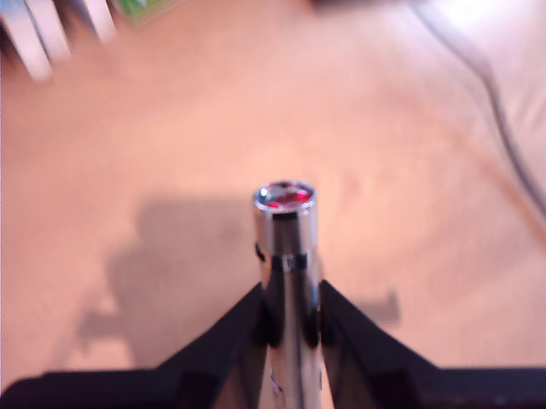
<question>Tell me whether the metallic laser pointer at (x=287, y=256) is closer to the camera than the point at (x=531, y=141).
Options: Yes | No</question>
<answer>Yes</answer>
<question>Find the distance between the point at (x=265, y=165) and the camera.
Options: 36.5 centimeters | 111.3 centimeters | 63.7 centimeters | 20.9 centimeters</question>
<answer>20.9 centimeters</answer>
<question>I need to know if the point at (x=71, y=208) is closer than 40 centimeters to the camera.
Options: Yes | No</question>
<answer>Yes</answer>
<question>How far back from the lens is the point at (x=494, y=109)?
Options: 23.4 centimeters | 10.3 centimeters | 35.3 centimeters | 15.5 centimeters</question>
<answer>23.4 centimeters</answer>
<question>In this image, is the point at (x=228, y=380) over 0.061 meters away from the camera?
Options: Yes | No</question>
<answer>Yes</answer>
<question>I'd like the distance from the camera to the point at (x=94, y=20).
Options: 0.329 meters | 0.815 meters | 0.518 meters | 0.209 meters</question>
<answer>0.209 meters</answer>
